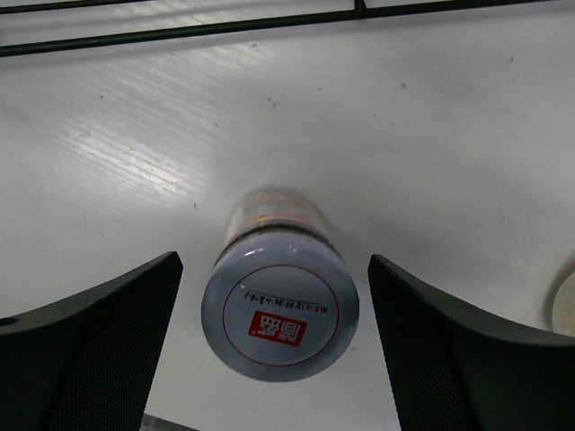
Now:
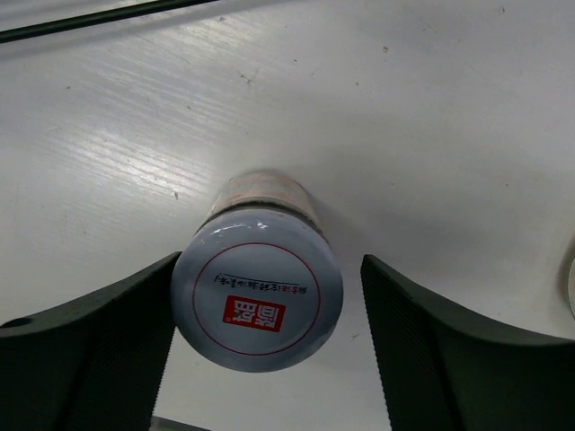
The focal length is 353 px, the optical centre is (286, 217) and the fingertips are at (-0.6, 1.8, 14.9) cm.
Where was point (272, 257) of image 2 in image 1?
[299, 278]
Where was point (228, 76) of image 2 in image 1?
[255, 98]
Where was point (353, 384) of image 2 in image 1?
[347, 394]
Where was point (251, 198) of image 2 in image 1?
[277, 221]
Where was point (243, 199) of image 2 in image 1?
[269, 221]
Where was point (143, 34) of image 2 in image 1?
[178, 53]
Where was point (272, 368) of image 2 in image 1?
[289, 379]
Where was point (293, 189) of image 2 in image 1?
[309, 210]
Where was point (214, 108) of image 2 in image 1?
[239, 127]
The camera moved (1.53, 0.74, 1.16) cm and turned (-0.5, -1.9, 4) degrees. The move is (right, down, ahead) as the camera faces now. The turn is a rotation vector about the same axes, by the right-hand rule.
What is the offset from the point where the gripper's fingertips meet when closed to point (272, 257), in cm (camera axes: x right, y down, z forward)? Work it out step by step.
Same point in image 1: (299, 278)
Lens distortion: small
Without the rotation = (299, 278) rotated by (0.5, 1.9, -4) degrees = (315, 273)
Shift in x = 315 − 272 = 43 px
Pixels from centre = 315 − 286 = 29 px
Depth = (focal length × move right − pixels from centre × move ahead) ÷ shift = (353 × 1.53 − 29 × 1.16) ÷ 43 = (540.09 − 33.64) ÷ 43 = 506.45 ÷ 43 = 11.8 cm
Right of the camera = (x − centre x) × depth ÷ focal length = (272 − 286) × 11.8 ÷ 353 = -0.5 cm
Down from the camera = (y − centre y) × depth ÷ focal length = (257 − 217) × 11.8 ÷ 353 = 1.3 cm
Offset = (right, down, depth) − fingertips = (-0.5, 1.3, 11.8) − (-0.6, 1.8, 14.9) = (0.1, -0.5, -3.1) cm
Between the fingers? no
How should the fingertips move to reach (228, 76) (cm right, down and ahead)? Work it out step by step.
Same point in image 1: (255, 98)
Lens distortion: small
Without the rotation = (255, 98) rotated by (0.5, 1.9, -4) degrees = (258, 97)
Shift in x = 258 − 228 = 30 px
Pixels from centre = 258 − 286 = -28 px
Depth = (focal length × move right − pixels from centre × move ahead) ÷ shift = (353 × 1.53 − (-28) × 1.16) ÷ 30 = (540.09 − (-32.48)) ÷ 30 = 572.57 ÷ 30 = 19.1 cm
Right of the camera = (x − centre x) × depth ÷ focal length = (228 − 286) × 19.1 ÷ 353 = -3.1 cm
Down from the camera = (y − centre y) × depth ÷ focal length = (76 − 217) × 19.1 ÷ 353 = -7.6 cm
Offset = (right, down, depth) − fingertips = (-3.1, -7.6, 19.1) − (-0.6, 1.8, 14.9) = (-2.5, -9.4, 4.2) cm
Between the fingers? no
